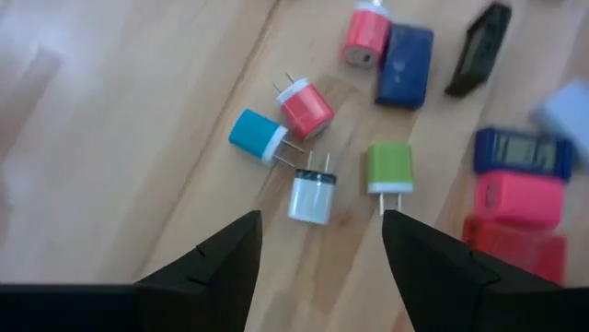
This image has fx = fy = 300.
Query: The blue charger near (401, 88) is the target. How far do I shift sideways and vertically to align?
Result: right: 0.065 m, up: 0.036 m
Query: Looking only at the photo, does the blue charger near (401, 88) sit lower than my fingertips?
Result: no
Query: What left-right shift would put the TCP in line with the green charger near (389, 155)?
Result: right: 0.052 m
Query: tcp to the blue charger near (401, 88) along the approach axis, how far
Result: ~0.126 m
